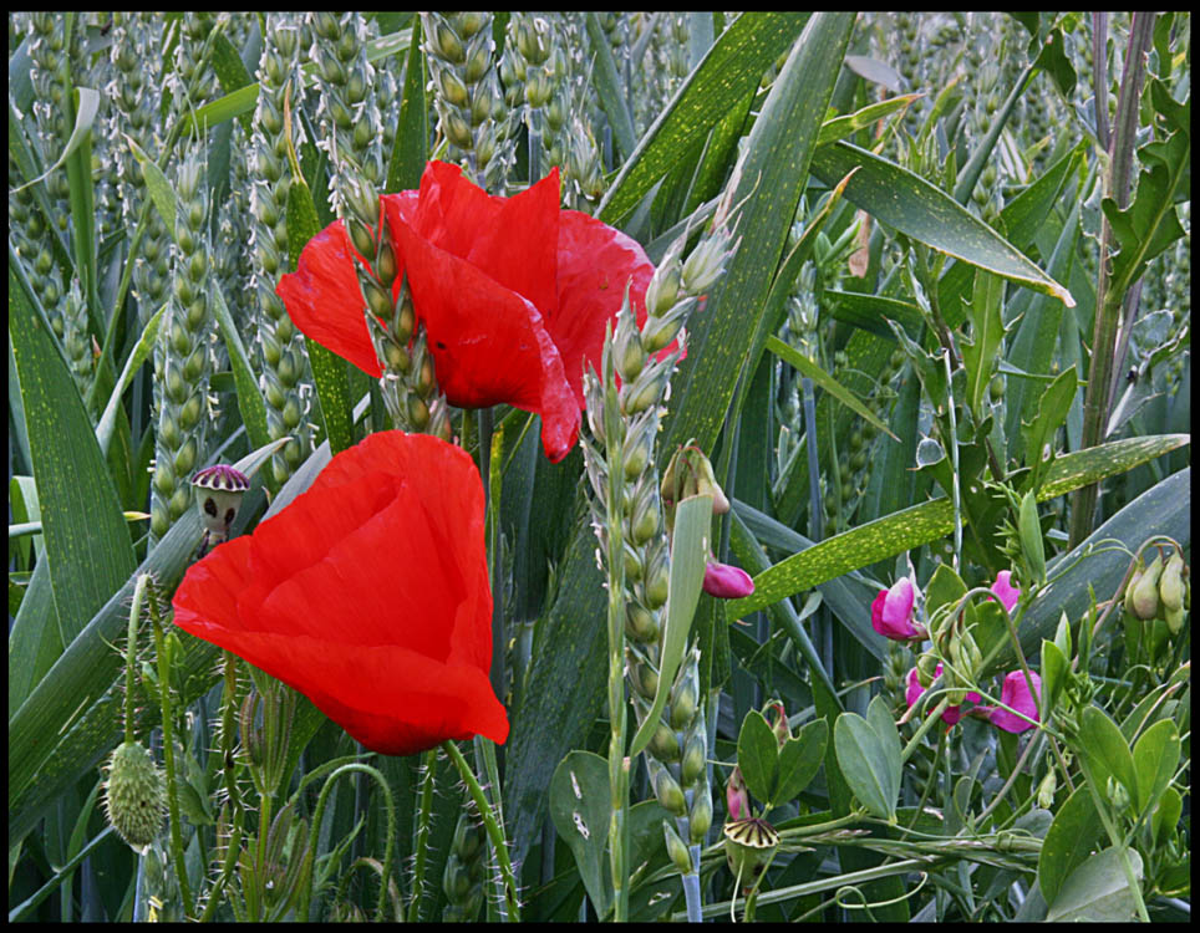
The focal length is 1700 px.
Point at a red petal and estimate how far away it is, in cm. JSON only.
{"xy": [366, 596], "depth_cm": 30.9}
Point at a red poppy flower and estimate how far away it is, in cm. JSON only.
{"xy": [483, 292], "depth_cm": 32.6}
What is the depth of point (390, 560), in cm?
30.5
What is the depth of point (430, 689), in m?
0.301
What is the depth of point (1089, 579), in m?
0.435
